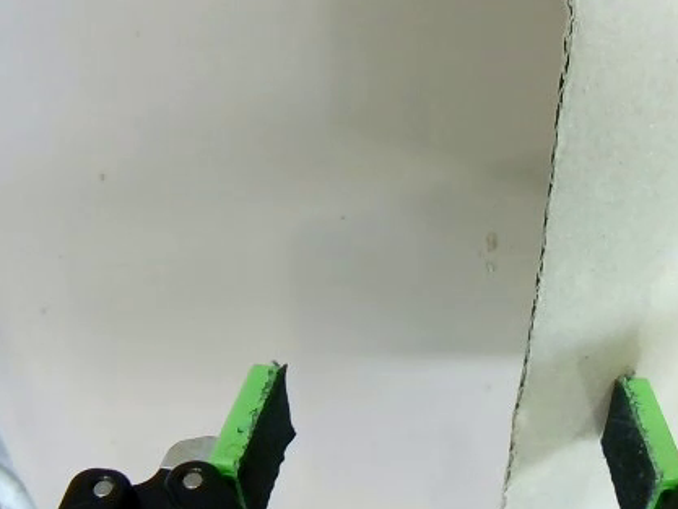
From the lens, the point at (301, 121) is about 257 millimetres away.
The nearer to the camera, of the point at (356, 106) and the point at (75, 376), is the point at (356, 106).
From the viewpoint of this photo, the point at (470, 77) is 242 millimetres away.
